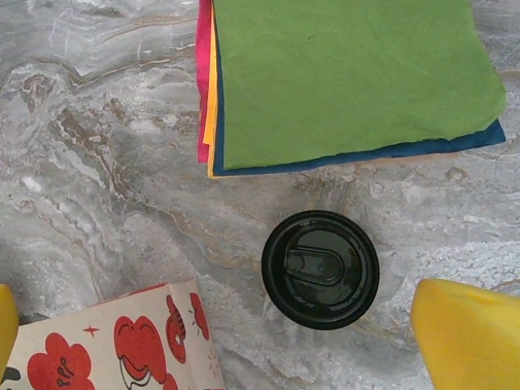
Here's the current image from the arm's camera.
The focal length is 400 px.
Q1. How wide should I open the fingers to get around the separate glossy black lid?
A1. 89 mm

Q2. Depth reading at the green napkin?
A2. 318 mm

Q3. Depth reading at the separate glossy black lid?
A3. 327 mm

